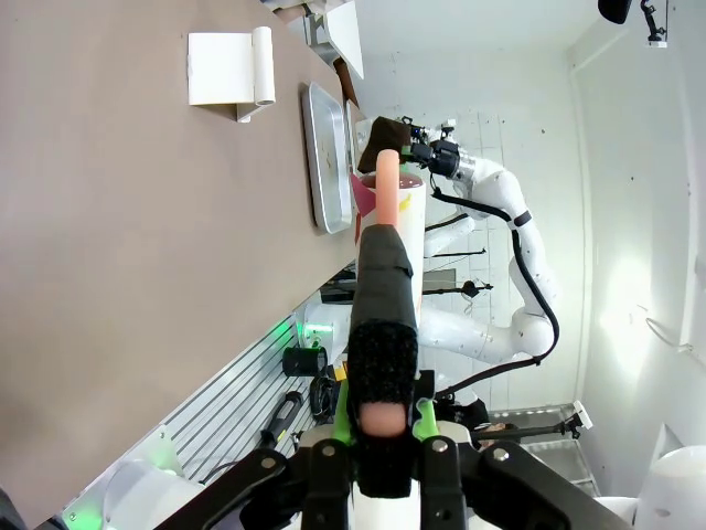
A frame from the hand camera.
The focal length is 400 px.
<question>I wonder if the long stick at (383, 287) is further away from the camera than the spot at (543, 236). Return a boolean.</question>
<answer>false</answer>
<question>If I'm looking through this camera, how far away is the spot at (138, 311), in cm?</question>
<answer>34.7 cm</answer>
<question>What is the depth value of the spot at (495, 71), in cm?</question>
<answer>370.6 cm</answer>
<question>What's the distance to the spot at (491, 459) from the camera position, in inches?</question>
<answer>3.6 in</answer>
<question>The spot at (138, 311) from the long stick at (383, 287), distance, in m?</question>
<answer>0.316 m</answer>
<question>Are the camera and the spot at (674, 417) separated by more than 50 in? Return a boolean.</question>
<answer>true</answer>
